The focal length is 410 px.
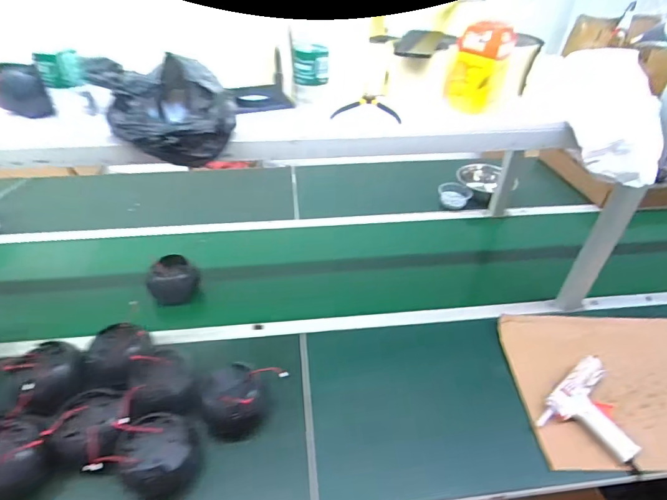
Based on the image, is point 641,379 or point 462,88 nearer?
point 462,88

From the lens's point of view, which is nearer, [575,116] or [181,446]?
[181,446]

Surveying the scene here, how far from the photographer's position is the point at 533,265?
1.484 meters

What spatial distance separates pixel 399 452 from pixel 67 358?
0.772 meters

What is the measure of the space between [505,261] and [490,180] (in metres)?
0.342

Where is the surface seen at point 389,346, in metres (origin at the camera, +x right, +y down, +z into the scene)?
(0.144, 0.251, 1.050)

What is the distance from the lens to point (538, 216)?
1361mm

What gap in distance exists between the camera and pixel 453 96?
30.23 inches

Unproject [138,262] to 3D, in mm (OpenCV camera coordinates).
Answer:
(-554, 36, 1153)

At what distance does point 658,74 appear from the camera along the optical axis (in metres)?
0.736

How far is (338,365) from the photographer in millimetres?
1110

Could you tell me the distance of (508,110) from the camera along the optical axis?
2.724ft

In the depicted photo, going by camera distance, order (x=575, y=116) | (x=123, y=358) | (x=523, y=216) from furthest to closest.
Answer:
(x=523, y=216), (x=123, y=358), (x=575, y=116)

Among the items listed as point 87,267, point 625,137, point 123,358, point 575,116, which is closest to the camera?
point 625,137

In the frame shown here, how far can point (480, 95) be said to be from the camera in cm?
73.8

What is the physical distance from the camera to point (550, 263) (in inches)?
55.67

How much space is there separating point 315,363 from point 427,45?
823 mm

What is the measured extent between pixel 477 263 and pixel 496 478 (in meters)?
0.962

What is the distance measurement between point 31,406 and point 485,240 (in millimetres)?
1454

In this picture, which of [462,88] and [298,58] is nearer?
[298,58]

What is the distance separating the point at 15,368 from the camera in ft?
2.596

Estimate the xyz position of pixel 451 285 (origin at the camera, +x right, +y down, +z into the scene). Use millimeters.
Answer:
(508, 152, 1753)

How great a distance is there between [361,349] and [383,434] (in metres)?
0.215
